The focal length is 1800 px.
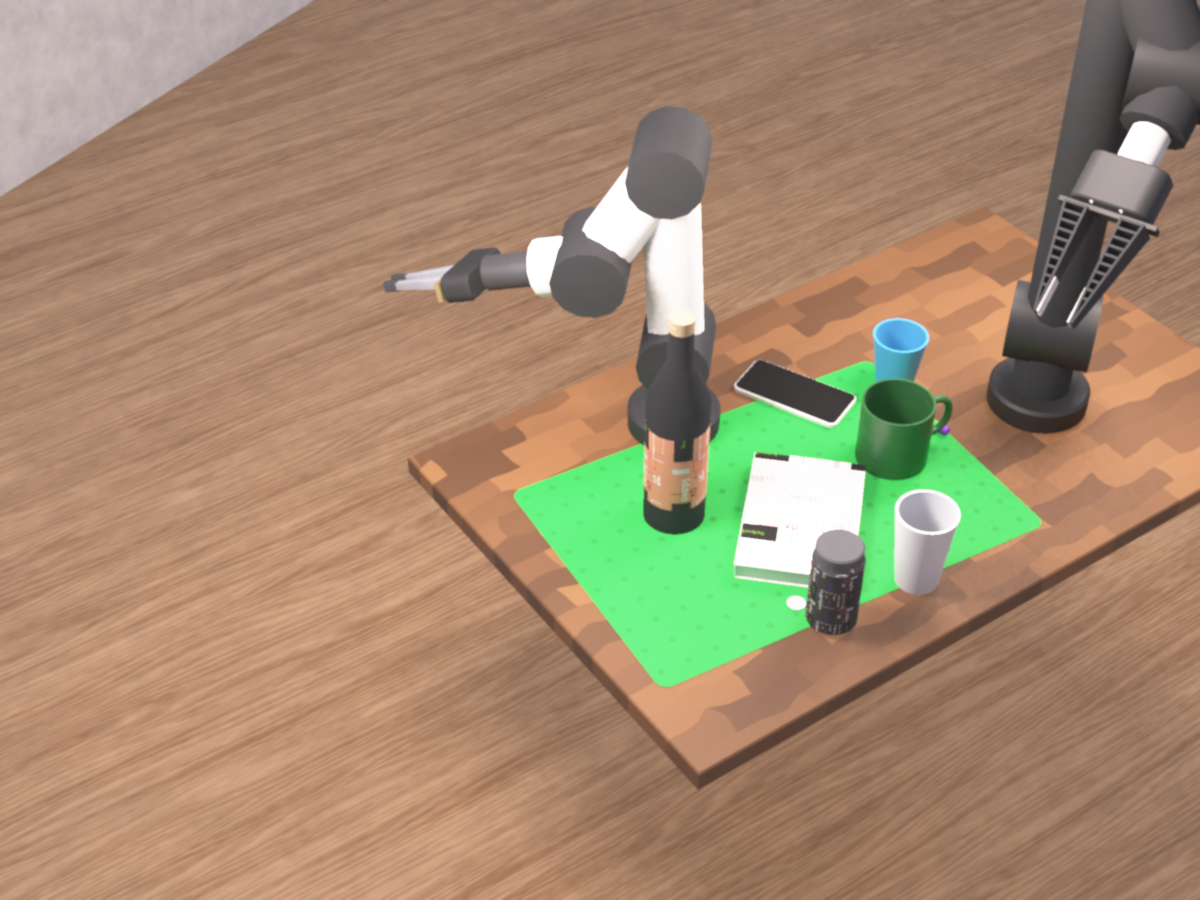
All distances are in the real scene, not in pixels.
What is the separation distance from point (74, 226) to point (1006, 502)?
2.382 meters

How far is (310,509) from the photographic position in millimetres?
3204

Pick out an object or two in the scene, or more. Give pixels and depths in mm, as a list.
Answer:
- cup (898,349): 2387 mm
- phone (795,393): 2356 mm

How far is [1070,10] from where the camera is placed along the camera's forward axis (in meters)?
4.601

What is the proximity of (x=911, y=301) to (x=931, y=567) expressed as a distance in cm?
57.9

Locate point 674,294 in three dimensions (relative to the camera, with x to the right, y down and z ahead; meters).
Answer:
(0.089, -0.185, 2.140)

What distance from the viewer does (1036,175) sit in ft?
13.204

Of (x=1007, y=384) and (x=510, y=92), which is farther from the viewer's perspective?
(x=510, y=92)

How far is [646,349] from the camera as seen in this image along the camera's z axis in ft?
7.157

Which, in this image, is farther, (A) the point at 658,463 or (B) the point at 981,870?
(B) the point at 981,870

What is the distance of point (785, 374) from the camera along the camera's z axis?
2.386m

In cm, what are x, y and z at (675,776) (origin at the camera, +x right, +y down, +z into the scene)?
(11.6, 50.2, 276.1)

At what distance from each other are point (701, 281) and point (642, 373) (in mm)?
138

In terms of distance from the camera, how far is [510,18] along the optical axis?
14.959 ft

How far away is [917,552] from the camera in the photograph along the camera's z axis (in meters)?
2.042

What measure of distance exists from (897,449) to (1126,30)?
22.46 inches

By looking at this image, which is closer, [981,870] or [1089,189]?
[1089,189]

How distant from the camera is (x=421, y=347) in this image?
3.553m
